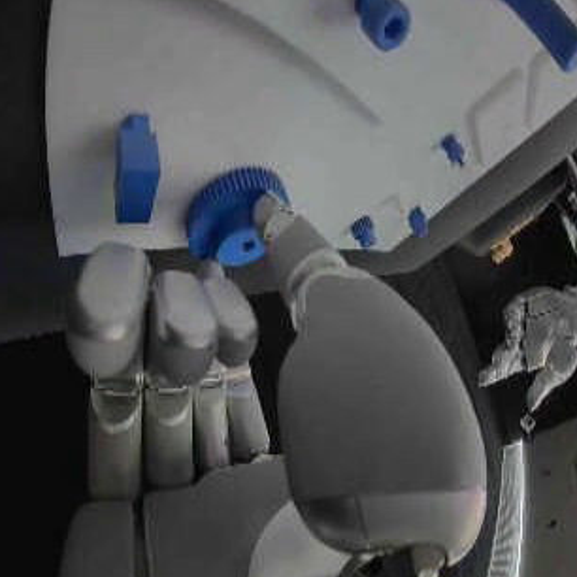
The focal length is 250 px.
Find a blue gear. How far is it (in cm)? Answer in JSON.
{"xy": [221, 217], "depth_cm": 12.1}
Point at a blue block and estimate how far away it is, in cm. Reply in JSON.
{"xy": [136, 144], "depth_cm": 6.6}
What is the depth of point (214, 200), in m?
0.113
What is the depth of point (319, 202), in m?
0.171
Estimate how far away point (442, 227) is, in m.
0.391
